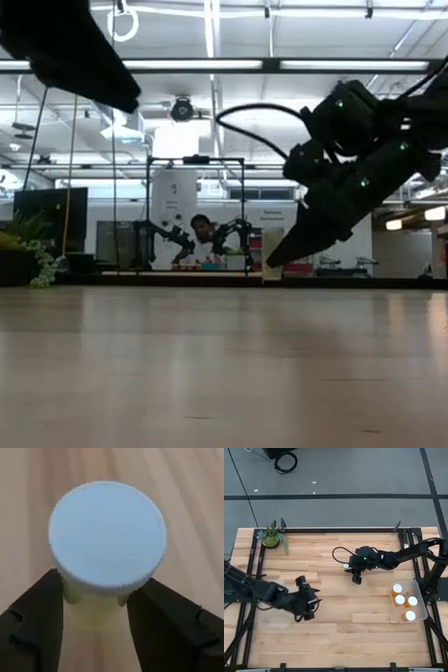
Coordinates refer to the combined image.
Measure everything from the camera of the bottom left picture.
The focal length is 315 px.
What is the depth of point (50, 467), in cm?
18.6
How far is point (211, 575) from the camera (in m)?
0.15
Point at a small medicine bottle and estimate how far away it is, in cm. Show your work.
Pixel: (107, 540)
Opposite edges: (55, 562), (166, 530)
Span in pixels = √((166 - 55)² + (562 - 530)²) = 116 px
Physical span ≈ 2.5 cm
Depth = focal length × physical span / span in pixels = 315 × 2.5 / 116 = 6.8 cm
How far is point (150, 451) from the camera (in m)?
0.19
